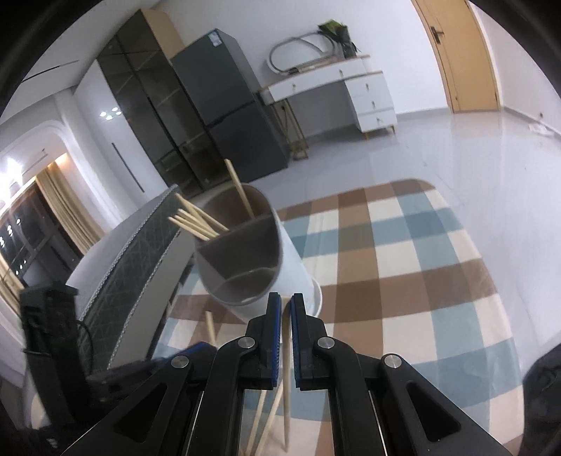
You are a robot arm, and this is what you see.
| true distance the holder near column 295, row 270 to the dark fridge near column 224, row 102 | 1.70 metres. |
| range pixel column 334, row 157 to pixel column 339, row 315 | 1.54 metres. |
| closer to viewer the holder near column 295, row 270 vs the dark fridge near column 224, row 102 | The holder. |
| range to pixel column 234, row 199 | 0.25 metres. |
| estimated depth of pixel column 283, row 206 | 1.30 metres. |
